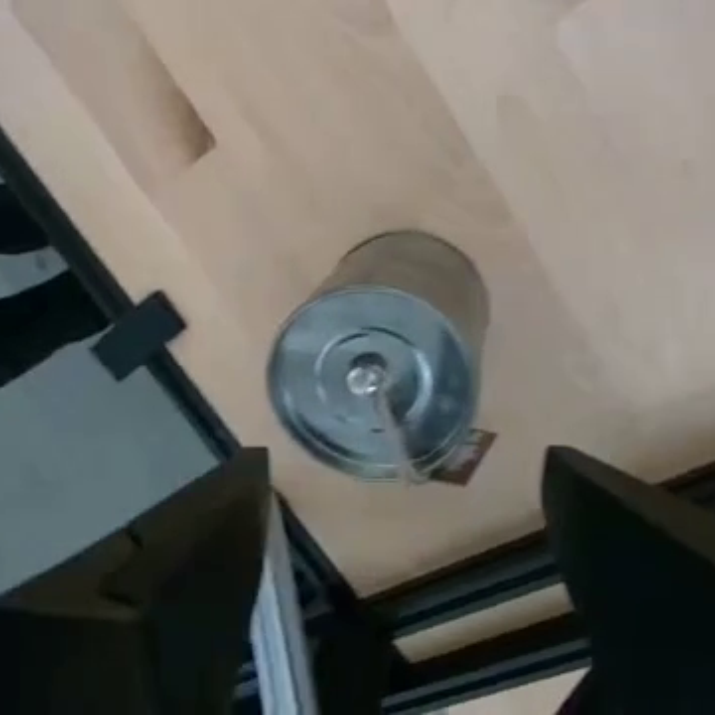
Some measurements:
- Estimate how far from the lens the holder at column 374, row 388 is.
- 22.0 centimeters.
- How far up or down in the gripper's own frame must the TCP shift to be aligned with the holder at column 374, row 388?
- 3.0 centimeters down.
